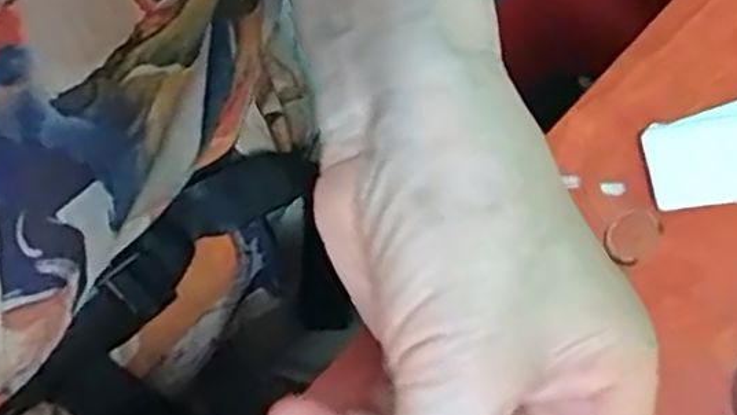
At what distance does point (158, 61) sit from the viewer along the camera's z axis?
8.36 inches

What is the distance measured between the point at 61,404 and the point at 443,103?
0.20 m

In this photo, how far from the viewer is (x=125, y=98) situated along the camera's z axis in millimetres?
206

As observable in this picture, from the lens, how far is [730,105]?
0.31 meters

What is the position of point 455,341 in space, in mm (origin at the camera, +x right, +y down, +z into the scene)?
(19, 28, 175)

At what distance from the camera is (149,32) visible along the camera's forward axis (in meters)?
0.20

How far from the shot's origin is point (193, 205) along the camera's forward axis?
32.9cm

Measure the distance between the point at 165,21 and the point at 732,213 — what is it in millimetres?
210

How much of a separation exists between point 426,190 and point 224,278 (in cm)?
18.1

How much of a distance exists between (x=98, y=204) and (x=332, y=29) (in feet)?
0.25

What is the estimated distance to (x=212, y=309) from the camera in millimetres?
353

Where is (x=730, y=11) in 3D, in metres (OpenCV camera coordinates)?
(0.144, -0.078, 0.320)

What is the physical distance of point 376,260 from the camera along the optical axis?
0.19 meters

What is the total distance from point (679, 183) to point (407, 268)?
15.9 cm

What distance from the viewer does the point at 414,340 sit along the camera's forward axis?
0.18 meters

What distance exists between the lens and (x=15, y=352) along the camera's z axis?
23.9cm

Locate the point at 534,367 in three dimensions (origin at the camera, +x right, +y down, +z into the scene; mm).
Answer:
(37, 35, 183)
